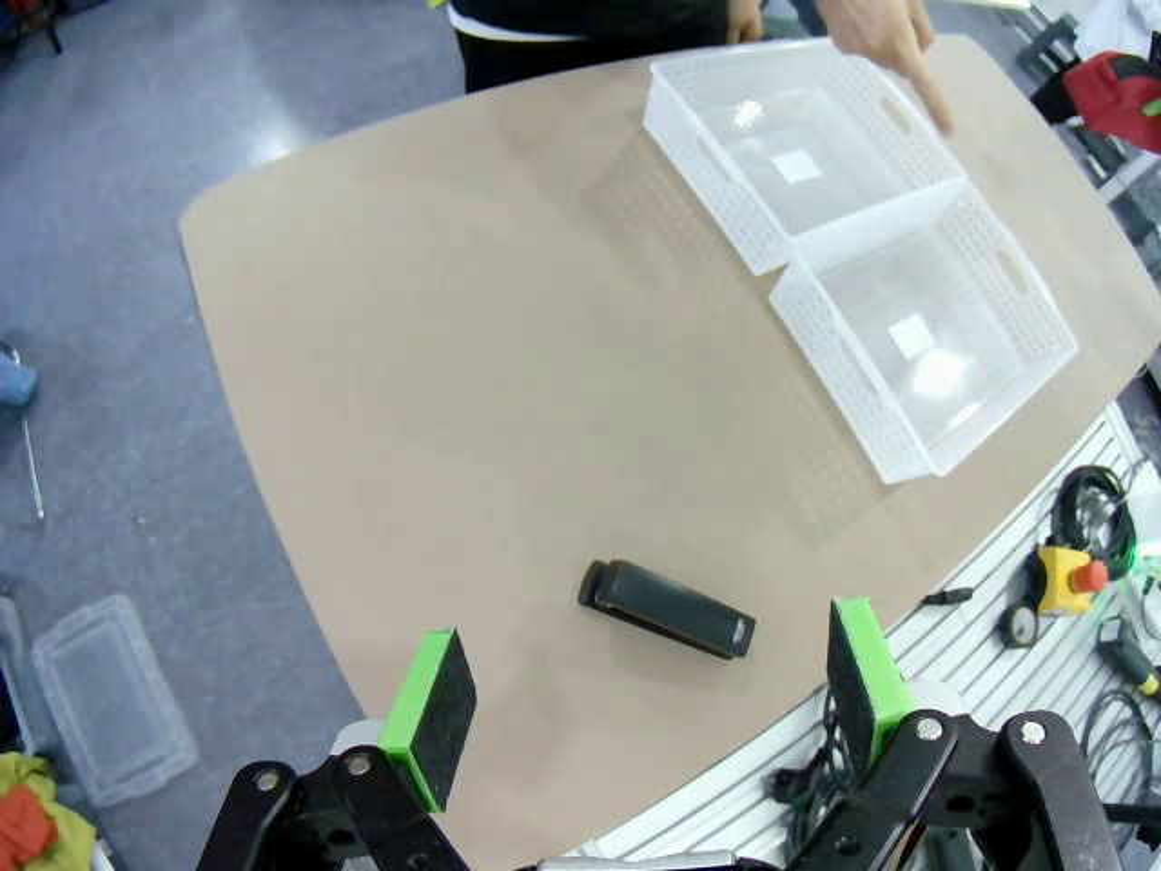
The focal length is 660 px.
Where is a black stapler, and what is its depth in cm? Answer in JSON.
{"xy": [663, 614], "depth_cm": 41.0}
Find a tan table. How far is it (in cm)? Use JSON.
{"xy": [419, 345], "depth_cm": 47.9}
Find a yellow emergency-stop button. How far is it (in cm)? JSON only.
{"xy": [1065, 577], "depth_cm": 63.3}
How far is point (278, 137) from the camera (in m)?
1.57
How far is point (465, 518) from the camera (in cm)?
44.9
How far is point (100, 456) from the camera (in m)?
1.26
